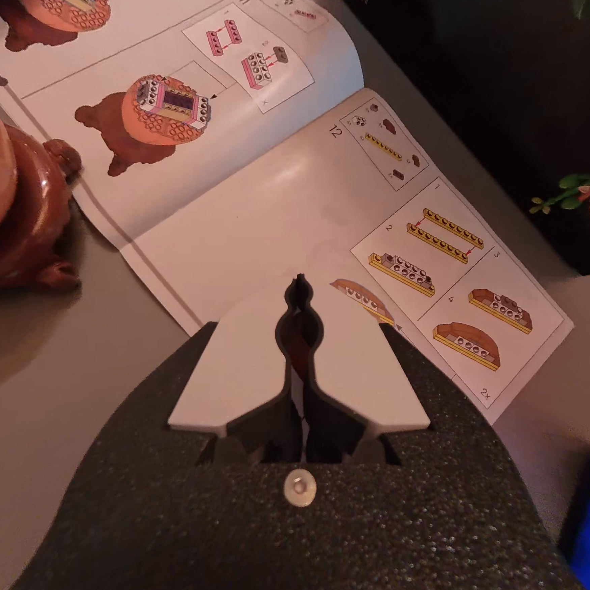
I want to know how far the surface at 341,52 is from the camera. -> 0.170 meters.
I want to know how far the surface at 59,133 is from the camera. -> 0.147 meters.
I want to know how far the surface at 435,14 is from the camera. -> 0.148 meters.
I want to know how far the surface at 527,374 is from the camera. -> 0.152 meters.
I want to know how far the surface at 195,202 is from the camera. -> 0.149 meters.
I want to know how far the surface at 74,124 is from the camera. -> 0.149 meters.
